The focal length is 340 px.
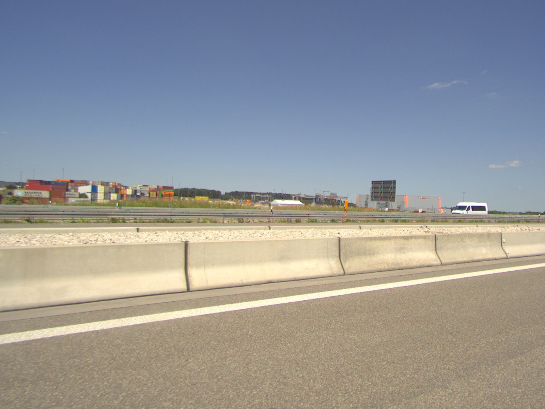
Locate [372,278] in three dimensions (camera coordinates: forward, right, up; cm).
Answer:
(682, 204, -146)

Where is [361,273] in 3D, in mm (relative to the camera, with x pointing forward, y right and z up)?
(7380, 1964, -1476)

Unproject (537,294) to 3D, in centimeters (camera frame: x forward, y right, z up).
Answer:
(591, 474, -155)

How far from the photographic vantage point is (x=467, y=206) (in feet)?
167

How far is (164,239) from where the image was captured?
579cm

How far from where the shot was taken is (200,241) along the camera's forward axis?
6.05 metres

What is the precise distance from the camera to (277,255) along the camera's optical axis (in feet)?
22.4

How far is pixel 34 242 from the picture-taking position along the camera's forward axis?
17.7 ft

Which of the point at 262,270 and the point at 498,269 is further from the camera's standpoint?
the point at 498,269

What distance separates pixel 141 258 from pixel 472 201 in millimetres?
56076

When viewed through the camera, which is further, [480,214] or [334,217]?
[480,214]

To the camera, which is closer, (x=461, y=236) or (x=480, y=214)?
(x=461, y=236)

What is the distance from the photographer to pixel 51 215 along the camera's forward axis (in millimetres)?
22588

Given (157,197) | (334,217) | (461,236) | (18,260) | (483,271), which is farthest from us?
(157,197)

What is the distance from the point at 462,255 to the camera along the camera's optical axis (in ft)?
32.3

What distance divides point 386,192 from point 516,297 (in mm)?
50799

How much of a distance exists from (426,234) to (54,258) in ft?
28.2

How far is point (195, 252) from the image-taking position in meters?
5.98

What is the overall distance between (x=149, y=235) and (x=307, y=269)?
328 cm

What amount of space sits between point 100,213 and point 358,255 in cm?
1895

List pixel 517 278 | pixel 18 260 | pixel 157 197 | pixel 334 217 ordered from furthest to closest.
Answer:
pixel 157 197
pixel 334 217
pixel 517 278
pixel 18 260

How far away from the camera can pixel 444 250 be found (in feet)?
31.4

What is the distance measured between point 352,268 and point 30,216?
20.5 metres
